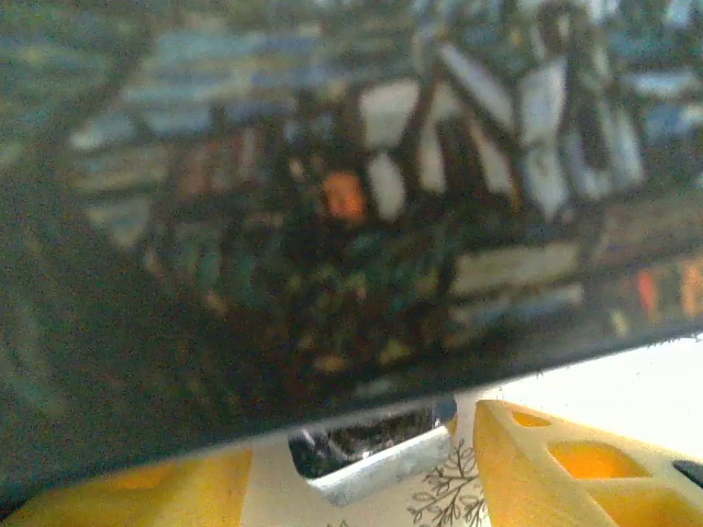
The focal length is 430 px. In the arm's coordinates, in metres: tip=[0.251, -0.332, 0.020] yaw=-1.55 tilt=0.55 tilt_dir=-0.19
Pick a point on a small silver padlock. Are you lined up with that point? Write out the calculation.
Small silver padlock: at (374, 452)
Going straight down, the gripper lands at: (363, 420)
Gap right in the picture ≈ -0.001 m
Gap up in the picture ≈ -0.001 m
Picture right, in the arm's axes = (cos(yaw), sin(yaw)) = (cos(-1.55), sin(-1.55)) = (0.021, -1.000)
Picture up, in the arm's axes = (-sin(yaw), cos(yaw)) = (1.000, 0.021)
Move = gap right × picture right + gap up × picture up = -0.001 × (0.021, -1.000) + (-0.001) × (1.000, 0.021) = (-0.001, 0.001) m
Target = tip + move = (0.251, -0.332) + (-0.001, 0.001) = (0.250, -0.331) m
Length of the move = √((-0.001)² + 0.001²) = 0.001 m
Lined up (within 0.02 m)? 0.001 < 0.02, so yes
